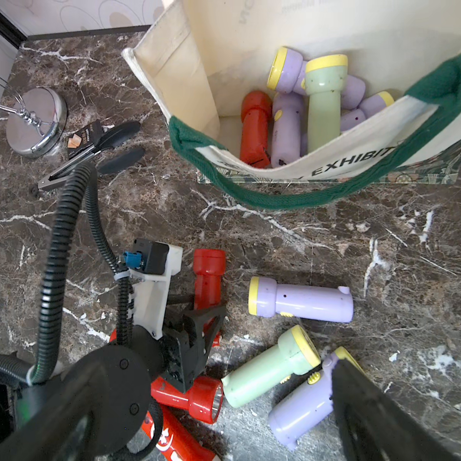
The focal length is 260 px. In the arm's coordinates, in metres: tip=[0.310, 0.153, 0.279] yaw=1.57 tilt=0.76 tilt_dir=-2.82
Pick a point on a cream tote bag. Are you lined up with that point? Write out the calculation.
Cream tote bag: at (350, 32)
Going straight down, the gripper lands at: (277, 321)
Gap right in the picture ≈ 0.105 m
Gap up in the picture ≈ 0.314 m
Picture right, in the arm's axes = (cos(yaw), sin(yaw)) = (cos(1.57), sin(1.57)) = (0.001, 1.000)
Picture up, in the arm's axes = (-sin(yaw), cos(yaw)) = (-1.000, 0.001)
Move = gap right × picture right + gap up × picture up = 0.105 × (0.001, 1.000) + 0.314 × (-1.000, 0.001) = (-0.314, 0.105) m
Goal = tip + move = (0.310, 0.153) + (-0.314, 0.105) = (-0.004, 0.258) m
Distance to move = √((-0.314)² + 0.105²) = 0.331 m
Lined up (within 0.02 m)? 0.331 ≥ 0.02, so no
